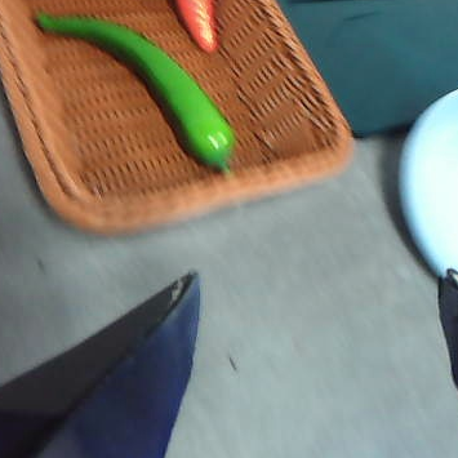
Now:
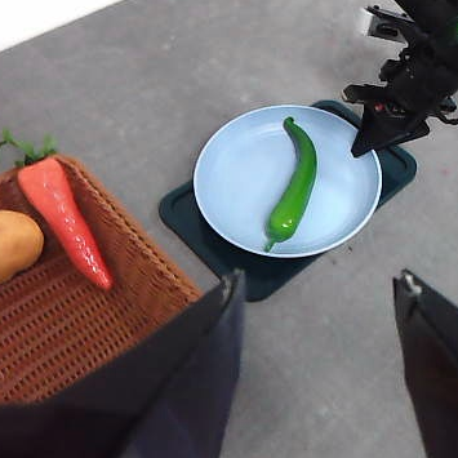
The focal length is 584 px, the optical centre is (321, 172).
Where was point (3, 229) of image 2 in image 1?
out of view
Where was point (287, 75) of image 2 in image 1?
out of view
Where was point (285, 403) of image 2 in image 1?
[371, 247]
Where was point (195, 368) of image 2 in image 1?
on the gripper
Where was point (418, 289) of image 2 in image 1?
on the gripper
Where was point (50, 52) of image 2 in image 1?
out of view
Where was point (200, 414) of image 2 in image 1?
on the gripper
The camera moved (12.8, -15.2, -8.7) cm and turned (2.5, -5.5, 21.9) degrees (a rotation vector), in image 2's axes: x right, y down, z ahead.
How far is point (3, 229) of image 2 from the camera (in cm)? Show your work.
In image 1: out of view, so can't triangulate
Depth ≈ 52.0 cm
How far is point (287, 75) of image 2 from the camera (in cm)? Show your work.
In image 1: out of view, so can't triangulate
Depth ≈ 78.5 cm
